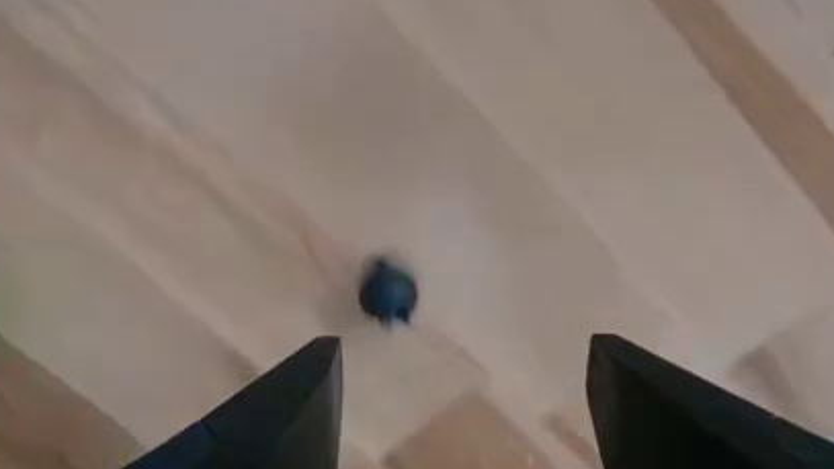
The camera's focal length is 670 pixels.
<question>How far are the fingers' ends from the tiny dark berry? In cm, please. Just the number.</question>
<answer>5.9</answer>
